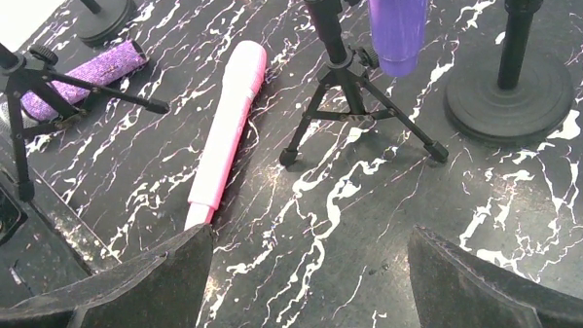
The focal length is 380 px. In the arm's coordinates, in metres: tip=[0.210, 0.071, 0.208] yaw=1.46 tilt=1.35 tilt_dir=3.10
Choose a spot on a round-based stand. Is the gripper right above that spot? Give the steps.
Round-based stand: at (518, 117)
Spot straight below the gripper: (382, 309)
Gap right in the picture ≈ 0.135 m
Gap up in the picture ≈ 0.152 m
Picture right, in the arm's axes = (cos(yaw), sin(yaw)) = (cos(1.46), sin(1.46)) = (0.111, 0.994)
Picture up, in the arm's axes = (-sin(yaw), cos(yaw)) = (-0.994, 0.111)
Move = gap right · picture right + gap up · picture up = 0.135 · (0.111, 0.994) + 0.152 · (-0.994, 0.111) = (-0.136, 0.151) m
Target = tip + move = (0.210, 0.071) + (-0.136, 0.151) = (0.074, 0.222) m
Length of the move = √((-0.136)² + 0.151²) = 0.203 m
Lined up (within 0.02 m)? 0.203 ≥ 0.02, so no
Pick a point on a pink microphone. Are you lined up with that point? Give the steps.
Pink microphone: at (243, 78)
Spot straight below the gripper: (382, 309)
Gap right in the picture ≈ -0.128 m
Gap up in the picture ≈ 0.248 m
Picture right, in the arm's axes = (cos(yaw), sin(yaw)) = (cos(1.46), sin(1.46)) = (0.111, 0.994)
Picture up, in the arm's axes = (-sin(yaw), cos(yaw)) = (-0.994, 0.111)
Move = gap right · picture right + gap up · picture up = -0.128 · (0.111, 0.994) + 0.248 · (-0.994, 0.111) = (-0.261, -0.100) m
Target = tip + move = (0.210, 0.071) + (-0.261, -0.100) = (-0.051, -0.029) m
Length of the move = √((-0.261)² + (-0.100)²) = 0.280 m
Lined up (within 0.02 m)? 0.280 ≥ 0.02, so no
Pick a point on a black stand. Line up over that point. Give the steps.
Black stand: at (323, 2)
Spot straight below the gripper: (382, 309)
Gap right in the picture ≈ 0.000 m
Gap up in the picture ≈ 0.173 m
Picture right, in the arm's axes = (cos(yaw), sin(yaw)) = (cos(1.46), sin(1.46)) = (0.111, 0.994)
Picture up, in the arm's axes = (-sin(yaw), cos(yaw)) = (-0.994, 0.111)
Move = gap right · picture right + gap up · picture up = 0.000 · (0.111, 0.994) + 0.173 · (-0.994, 0.111) = (-0.172, 0.019) m
Target = tip + move = (0.210, 0.071) + (-0.172, 0.019) = (0.038, 0.090) m
Length of the move = √((-0.172)² + 0.019²) = 0.173 m
Lined up before moving (within 0.02 m)? 0.173 ≥ 0.02, so no
